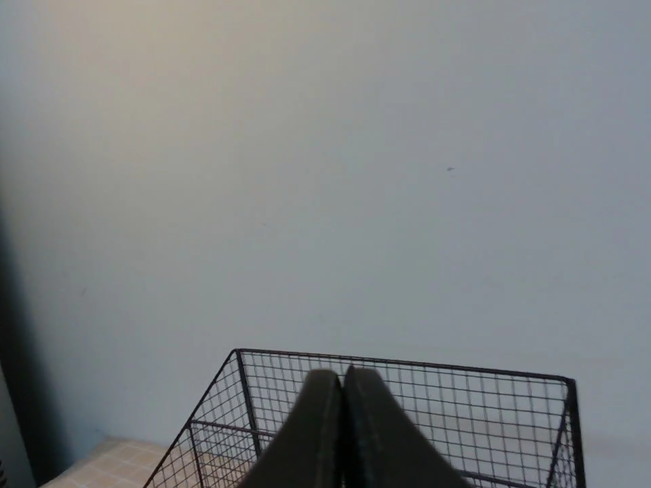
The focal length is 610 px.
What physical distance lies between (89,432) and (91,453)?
62 millimetres

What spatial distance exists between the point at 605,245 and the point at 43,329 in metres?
0.971

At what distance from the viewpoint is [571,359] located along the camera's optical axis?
2.066ft

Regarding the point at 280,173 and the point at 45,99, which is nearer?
the point at 280,173

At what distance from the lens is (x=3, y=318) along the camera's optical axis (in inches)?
47.00

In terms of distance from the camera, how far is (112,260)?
0.976 meters

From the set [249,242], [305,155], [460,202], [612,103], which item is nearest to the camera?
[612,103]

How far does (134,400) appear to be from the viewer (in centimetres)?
105.7

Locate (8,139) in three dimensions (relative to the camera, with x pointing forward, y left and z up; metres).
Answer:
(1.030, 0.527, 0.173)

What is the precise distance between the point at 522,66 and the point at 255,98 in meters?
0.313

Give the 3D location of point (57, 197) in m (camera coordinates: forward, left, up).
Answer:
(1.004, 0.436, 0.076)

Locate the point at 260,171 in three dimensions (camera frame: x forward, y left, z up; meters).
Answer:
(0.769, 0.082, 0.091)

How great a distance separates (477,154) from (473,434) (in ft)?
1.042

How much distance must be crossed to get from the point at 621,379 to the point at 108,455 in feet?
2.833

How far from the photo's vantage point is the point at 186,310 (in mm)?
916

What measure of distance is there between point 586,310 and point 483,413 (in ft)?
0.562

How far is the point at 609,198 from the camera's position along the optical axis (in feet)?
1.862

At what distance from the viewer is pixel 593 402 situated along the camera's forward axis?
630 millimetres

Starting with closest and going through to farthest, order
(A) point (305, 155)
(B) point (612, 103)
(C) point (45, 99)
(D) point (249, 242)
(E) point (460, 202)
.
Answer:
(B) point (612, 103) → (E) point (460, 202) → (A) point (305, 155) → (D) point (249, 242) → (C) point (45, 99)

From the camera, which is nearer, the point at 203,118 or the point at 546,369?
the point at 546,369

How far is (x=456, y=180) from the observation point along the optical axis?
0.639 metres

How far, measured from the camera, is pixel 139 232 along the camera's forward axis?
3.021ft
